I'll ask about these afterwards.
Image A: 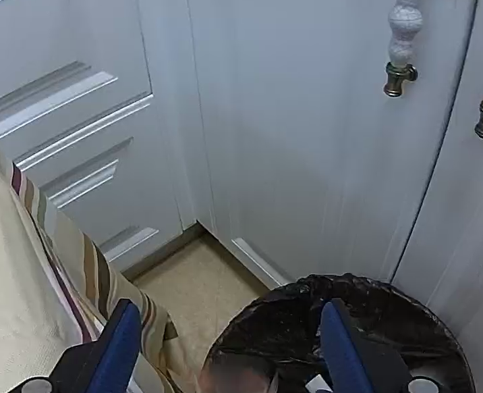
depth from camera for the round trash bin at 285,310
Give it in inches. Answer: 16.6
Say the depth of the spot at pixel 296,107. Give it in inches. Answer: 16.4
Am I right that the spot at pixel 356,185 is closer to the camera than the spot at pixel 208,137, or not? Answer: yes
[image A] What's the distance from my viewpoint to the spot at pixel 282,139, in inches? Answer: 18.4
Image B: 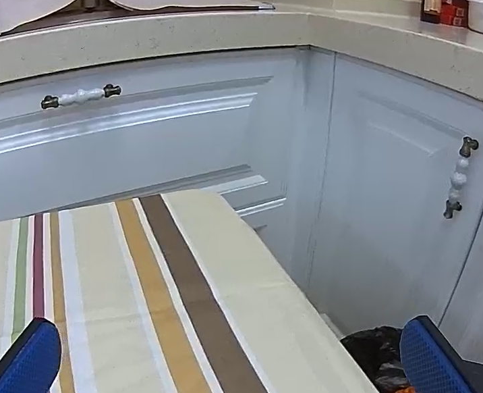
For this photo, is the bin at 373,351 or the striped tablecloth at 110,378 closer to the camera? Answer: striped tablecloth
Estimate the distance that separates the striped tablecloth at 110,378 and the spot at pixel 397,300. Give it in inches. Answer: 21.6
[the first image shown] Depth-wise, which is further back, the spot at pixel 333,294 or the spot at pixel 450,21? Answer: spot at pixel 333,294
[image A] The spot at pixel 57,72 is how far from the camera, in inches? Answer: 18.5
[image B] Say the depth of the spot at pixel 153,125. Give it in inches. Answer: 25.6
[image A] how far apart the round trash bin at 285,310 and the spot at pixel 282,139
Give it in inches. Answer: 7.4
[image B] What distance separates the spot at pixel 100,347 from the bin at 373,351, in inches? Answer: 18.5
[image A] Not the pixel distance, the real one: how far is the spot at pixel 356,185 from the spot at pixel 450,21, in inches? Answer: 7.9
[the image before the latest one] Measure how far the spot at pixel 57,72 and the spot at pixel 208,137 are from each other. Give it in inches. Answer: 9.5
